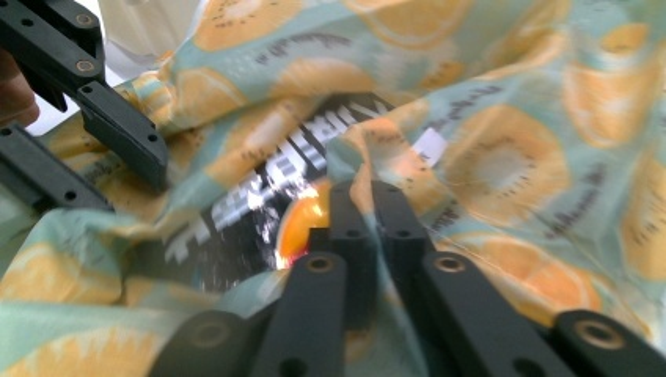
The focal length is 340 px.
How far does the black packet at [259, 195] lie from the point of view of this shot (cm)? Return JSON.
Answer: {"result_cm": 12.2}
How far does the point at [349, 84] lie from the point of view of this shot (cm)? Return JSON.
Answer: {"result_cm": 13.7}
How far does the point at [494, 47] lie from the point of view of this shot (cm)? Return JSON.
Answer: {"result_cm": 14.5}
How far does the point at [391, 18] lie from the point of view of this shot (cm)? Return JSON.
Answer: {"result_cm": 13.6}
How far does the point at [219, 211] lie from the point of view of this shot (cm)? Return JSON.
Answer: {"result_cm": 12.1}
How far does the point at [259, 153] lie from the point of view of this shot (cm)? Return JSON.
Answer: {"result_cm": 12.8}
